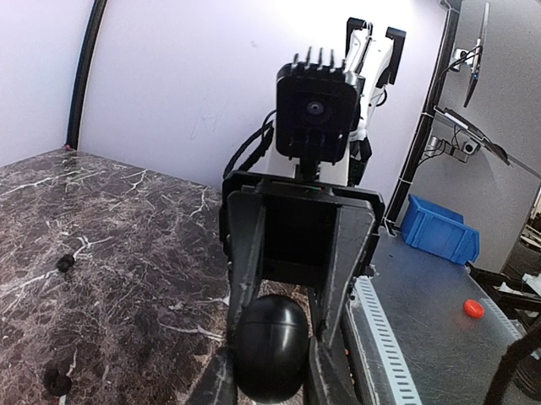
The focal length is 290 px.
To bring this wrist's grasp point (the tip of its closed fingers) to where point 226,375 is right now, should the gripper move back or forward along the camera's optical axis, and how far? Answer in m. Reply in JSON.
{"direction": "back", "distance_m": 0.021}

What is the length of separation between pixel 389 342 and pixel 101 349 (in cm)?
35.1

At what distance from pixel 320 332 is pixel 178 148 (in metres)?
0.76

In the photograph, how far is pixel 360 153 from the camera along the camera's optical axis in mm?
288

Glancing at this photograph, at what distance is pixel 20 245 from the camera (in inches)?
11.88

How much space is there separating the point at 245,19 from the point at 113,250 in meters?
0.65

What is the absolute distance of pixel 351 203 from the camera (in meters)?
0.16

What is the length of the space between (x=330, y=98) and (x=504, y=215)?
4.481 ft

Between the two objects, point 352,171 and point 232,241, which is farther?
point 352,171

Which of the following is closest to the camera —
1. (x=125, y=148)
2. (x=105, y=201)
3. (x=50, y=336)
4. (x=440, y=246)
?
(x=50, y=336)

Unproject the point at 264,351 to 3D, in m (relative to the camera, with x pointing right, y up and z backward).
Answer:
(0.000, -0.043, -0.077)

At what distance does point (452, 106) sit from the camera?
0.80m

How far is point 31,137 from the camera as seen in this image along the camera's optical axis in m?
0.60

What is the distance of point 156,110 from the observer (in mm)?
758

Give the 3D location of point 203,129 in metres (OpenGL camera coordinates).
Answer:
(-0.165, 0.205, -0.769)

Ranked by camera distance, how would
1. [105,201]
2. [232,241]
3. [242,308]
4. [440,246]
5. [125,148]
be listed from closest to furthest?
[242,308], [232,241], [105,201], [440,246], [125,148]

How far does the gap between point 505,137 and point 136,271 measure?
51.19 inches

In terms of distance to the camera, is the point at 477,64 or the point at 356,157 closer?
the point at 356,157

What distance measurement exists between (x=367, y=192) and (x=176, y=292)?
26.9 cm

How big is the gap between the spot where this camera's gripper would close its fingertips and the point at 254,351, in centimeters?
2.0

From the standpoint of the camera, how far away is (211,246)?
46.9 centimetres

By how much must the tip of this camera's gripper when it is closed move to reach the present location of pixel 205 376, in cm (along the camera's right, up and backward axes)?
(-1.8, 0.6, 2.3)

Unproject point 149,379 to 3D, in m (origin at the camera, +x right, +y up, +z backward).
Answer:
(-0.103, -0.158, -0.215)

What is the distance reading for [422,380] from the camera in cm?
27.8

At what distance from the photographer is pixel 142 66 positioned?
0.71m

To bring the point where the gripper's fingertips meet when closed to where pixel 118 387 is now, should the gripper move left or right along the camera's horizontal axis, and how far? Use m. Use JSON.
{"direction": "left", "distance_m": 0.128}

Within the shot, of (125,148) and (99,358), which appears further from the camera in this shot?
(125,148)
